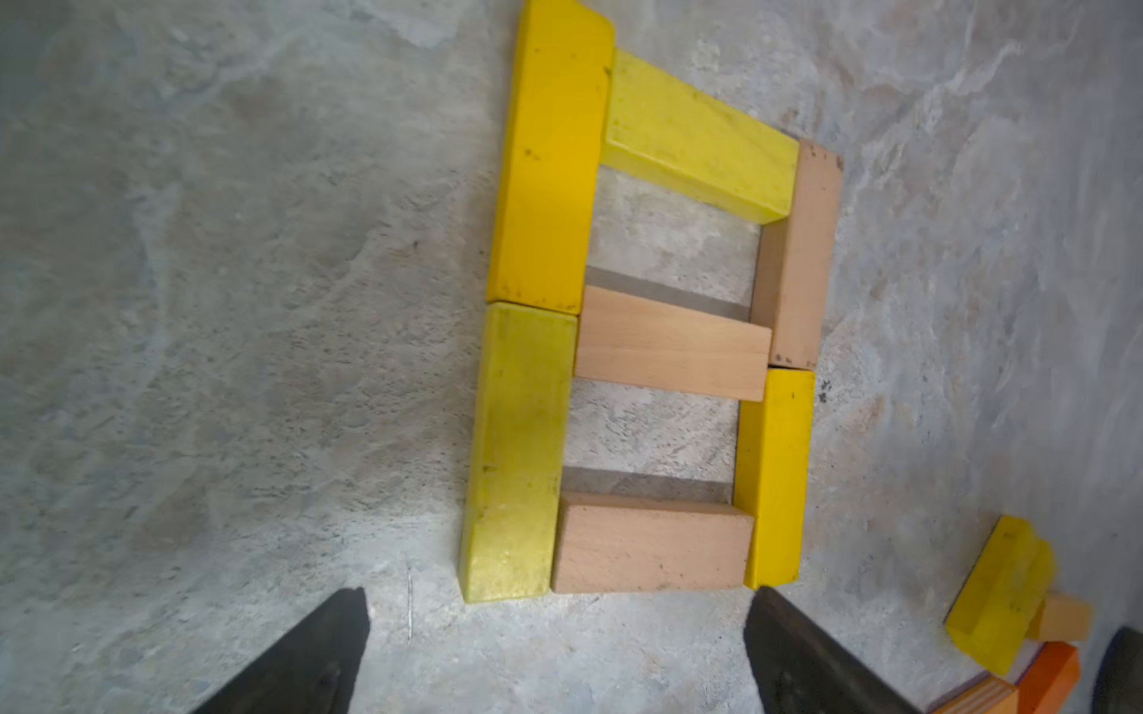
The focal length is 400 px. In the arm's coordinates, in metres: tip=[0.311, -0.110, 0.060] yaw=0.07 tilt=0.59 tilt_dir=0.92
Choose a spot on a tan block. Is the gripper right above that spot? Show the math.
Tan block: pixel (628, 544)
Spot straight below the gripper: (512, 539)
Error right in the picture ≈ 0.042 m
Error up in the picture ≈ -0.009 m
Picture right, in the arm's axes = (cos(yaw), sin(yaw)) = (cos(0.07), sin(0.07)) = (0.998, 0.070)
Picture up, in the arm's axes = (-sin(yaw), cos(yaw)) = (-0.070, 0.998)
Move = error right × picture right + error up × picture up = 0.042 × (0.998, 0.070) + (-0.009) × (-0.070, 0.998) = (0.043, -0.006) m
Target = tip + move = (0.311, -0.110) + (0.043, -0.006) = (0.354, -0.116) m
Distance to move = √(0.043² + (-0.006)²) = 0.043 m
Lined up (within 0.02 m)? 0.043 ≥ 0.02, so no
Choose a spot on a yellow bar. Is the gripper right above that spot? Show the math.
Yellow bar: pixel (565, 43)
Spot straight below the gripper: (512, 539)
Error right in the picture ≈ 0.016 m
Error up in the picture ≈ 0.145 m
Picture right, in the arm's axes = (cos(yaw), sin(yaw)) = (cos(0.07), sin(0.07)) = (0.998, 0.070)
Picture up, in the arm's axes = (-sin(yaw), cos(yaw)) = (-0.070, 0.998)
Move = error right × picture right + error up × picture up = 0.016 × (0.998, 0.070) + 0.145 × (-0.070, 0.998) = (0.006, 0.146) m
Target = tip + move = (0.311, -0.110) + (0.006, 0.146) = (0.317, 0.036) m
Distance to move = √(0.006² + 0.146²) = 0.146 m
Lined up (within 0.02 m)? 0.146 ≥ 0.02, so no
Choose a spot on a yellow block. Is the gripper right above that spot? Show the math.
Yellow block: pixel (680, 140)
Spot straight below the gripper: (512, 539)
Error right in the picture ≈ 0.061 m
Error up in the picture ≈ 0.126 m
Picture right, in the arm's axes = (cos(yaw), sin(yaw)) = (cos(0.07), sin(0.07)) = (0.998, 0.070)
Picture up, in the arm's axes = (-sin(yaw), cos(yaw)) = (-0.070, 0.998)
Move = error right × picture right + error up × picture up = 0.061 × (0.998, 0.070) + 0.126 × (-0.070, 0.998) = (0.052, 0.130) m
Target = tip + move = (0.311, -0.110) + (0.052, 0.130) = (0.363, 0.020) m
Distance to move = √(0.052² + 0.130²) = 0.140 m
Lined up (within 0.02 m)? 0.140 ≥ 0.02, so no
